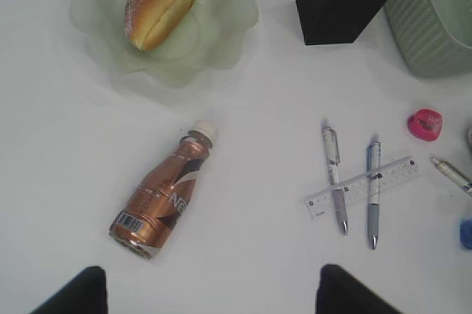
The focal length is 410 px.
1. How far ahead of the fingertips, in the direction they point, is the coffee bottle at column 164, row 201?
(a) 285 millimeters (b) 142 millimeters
a
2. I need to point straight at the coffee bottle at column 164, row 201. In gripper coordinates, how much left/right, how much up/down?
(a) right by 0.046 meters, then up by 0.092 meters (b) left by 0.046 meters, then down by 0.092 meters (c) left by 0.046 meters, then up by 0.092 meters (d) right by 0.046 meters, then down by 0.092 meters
b
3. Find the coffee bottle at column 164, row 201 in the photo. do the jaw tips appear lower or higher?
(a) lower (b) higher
a
